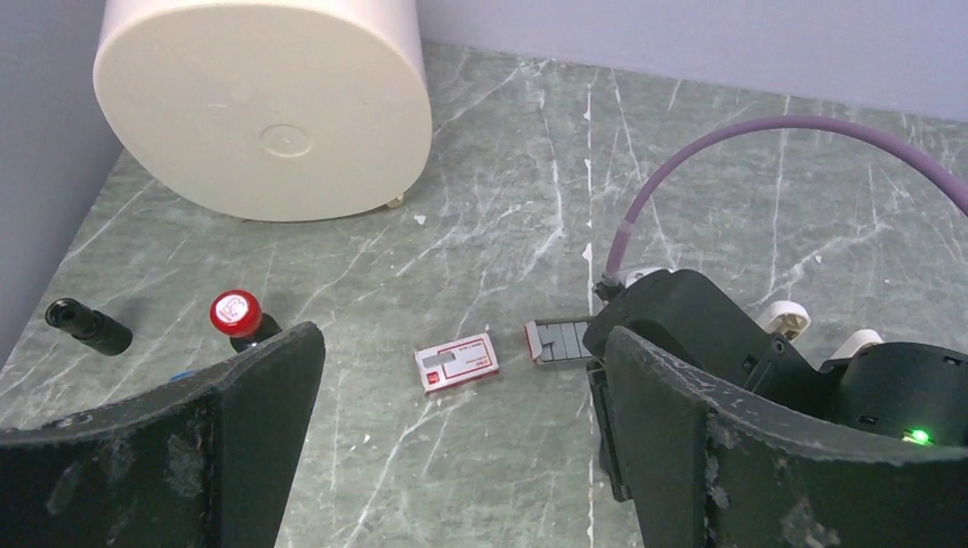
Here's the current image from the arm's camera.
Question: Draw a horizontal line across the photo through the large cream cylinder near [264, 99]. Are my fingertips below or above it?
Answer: In the photo, the fingertips are below the large cream cylinder near [264, 99].

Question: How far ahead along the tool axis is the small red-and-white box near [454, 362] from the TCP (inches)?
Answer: 5.3 in forward.

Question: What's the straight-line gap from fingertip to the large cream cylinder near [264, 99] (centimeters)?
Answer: Estimated at 27.8 cm.

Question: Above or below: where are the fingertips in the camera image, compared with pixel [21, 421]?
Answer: In the camera image, the fingertips are above pixel [21, 421].

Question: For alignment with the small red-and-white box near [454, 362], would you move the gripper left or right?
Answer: Left, I think.

